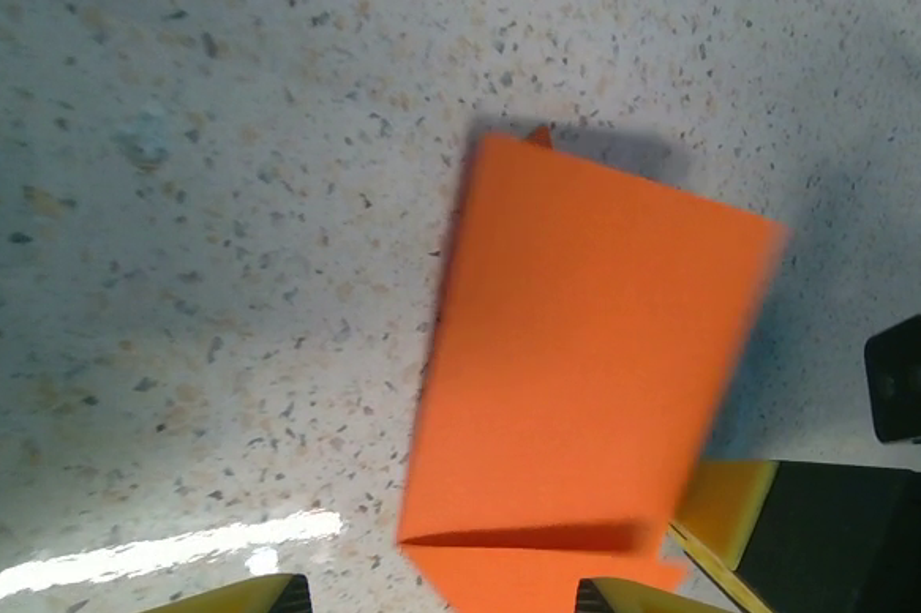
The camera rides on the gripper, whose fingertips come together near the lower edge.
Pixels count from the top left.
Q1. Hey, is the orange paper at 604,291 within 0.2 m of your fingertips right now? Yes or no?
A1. yes

